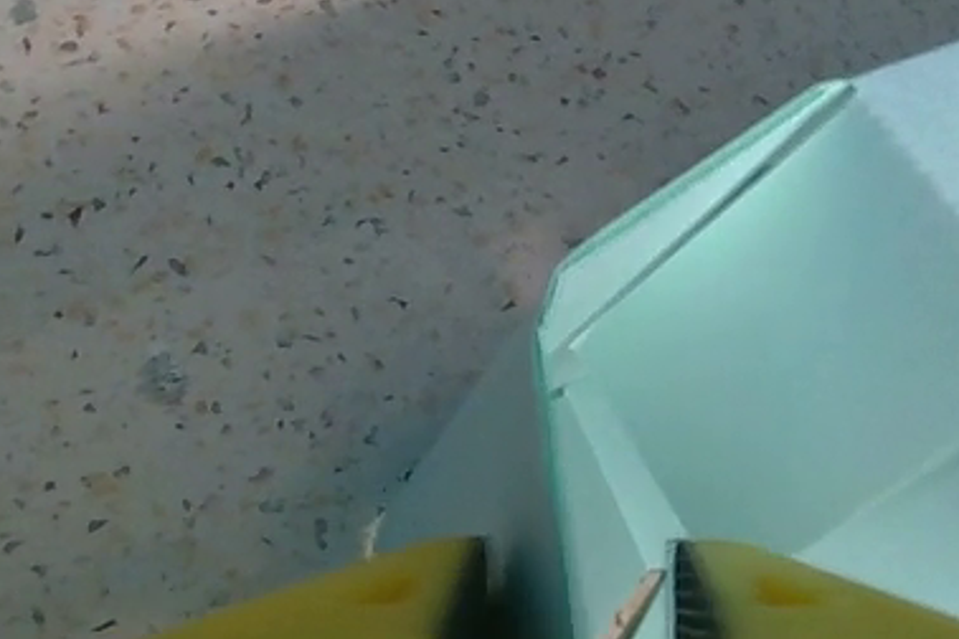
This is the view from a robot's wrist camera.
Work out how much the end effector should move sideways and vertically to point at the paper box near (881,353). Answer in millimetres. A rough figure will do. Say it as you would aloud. Thirty-three millimetres right and ten millimetres up.
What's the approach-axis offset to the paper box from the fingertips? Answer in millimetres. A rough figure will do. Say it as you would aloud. Twenty-five millimetres.
